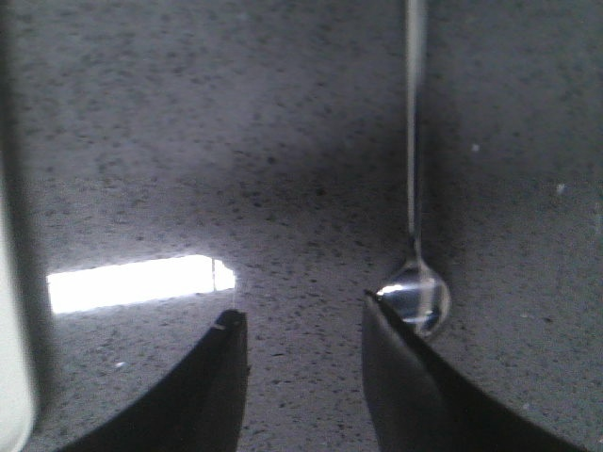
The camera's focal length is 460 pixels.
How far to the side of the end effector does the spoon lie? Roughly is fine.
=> right by 53 mm
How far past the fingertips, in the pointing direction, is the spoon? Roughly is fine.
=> 98 mm
